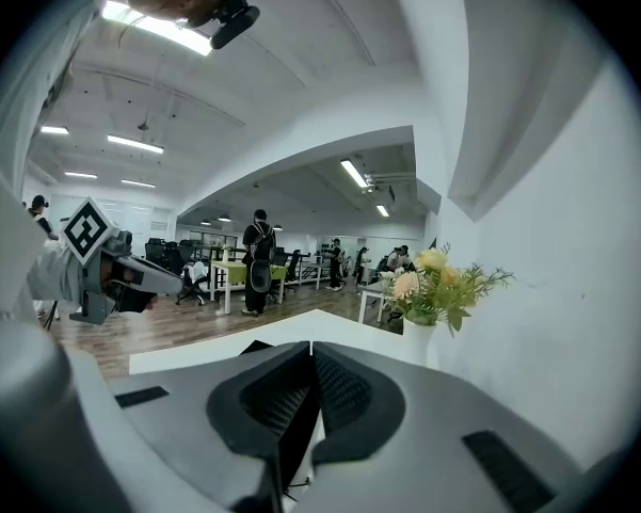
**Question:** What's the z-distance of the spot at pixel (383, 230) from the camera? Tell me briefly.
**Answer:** The distance from the camera to the spot at pixel (383, 230) is 4.892 m.

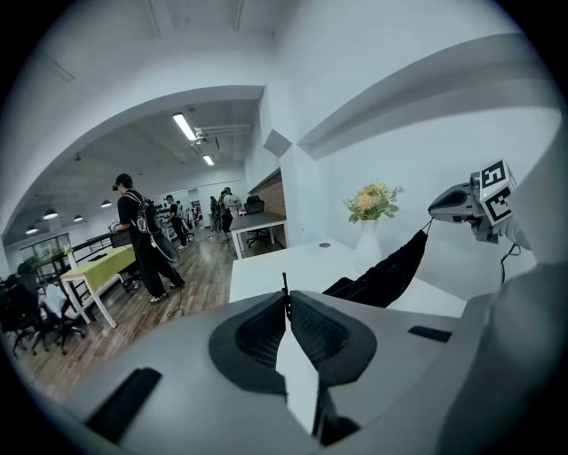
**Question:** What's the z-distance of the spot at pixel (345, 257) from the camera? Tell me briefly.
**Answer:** The distance from the camera to the spot at pixel (345, 257) is 0.579 m.

